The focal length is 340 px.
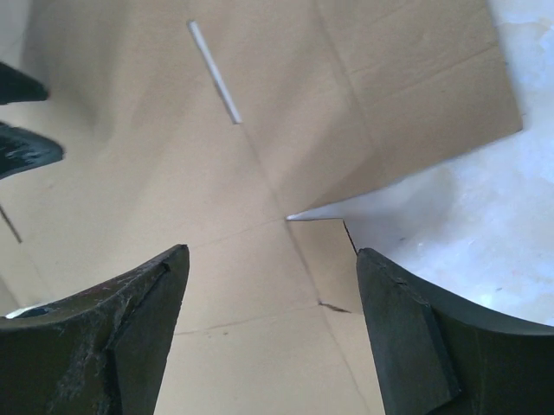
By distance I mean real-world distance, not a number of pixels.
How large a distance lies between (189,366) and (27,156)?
19.6cm

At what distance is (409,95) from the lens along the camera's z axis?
0.507 ft

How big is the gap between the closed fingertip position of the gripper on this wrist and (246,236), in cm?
6.7

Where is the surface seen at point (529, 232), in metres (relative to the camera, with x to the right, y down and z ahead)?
(0.117, 0.010, 0.155)

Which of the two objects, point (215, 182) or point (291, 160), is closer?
point (291, 160)

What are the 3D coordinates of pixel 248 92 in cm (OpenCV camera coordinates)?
(-1.6, -6.4, 18.2)

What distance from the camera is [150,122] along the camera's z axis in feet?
0.696

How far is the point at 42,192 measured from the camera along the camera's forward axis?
0.274 meters

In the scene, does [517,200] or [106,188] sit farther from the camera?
[106,188]

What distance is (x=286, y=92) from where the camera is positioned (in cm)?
17.5

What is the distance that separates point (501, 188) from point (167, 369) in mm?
284

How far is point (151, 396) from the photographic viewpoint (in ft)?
0.347

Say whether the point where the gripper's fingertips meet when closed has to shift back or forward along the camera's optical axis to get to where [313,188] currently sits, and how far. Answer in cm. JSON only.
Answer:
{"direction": "forward", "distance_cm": 3.8}

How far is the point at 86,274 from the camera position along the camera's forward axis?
0.947 feet

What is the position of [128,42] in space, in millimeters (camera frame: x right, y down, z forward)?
(-88, -99, 199)

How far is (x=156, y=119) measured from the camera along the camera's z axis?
0.688 feet

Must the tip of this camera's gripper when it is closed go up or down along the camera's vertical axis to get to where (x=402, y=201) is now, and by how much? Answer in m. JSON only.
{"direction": "up", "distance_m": 0.024}

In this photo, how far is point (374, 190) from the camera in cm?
17.5

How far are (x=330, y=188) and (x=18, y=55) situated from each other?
236 mm

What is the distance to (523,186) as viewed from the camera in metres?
0.150

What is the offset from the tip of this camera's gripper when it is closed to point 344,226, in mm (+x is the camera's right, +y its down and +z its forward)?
(41, -11, 39)

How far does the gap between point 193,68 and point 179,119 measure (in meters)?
0.031

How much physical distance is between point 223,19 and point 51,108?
15.1 cm

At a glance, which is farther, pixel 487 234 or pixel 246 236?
pixel 246 236

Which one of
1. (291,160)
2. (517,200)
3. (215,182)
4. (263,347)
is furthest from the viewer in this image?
(263,347)

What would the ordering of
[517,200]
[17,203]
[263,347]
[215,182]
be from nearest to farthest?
1. [517,200]
2. [215,182]
3. [263,347]
4. [17,203]

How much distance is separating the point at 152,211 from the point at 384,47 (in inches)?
6.93
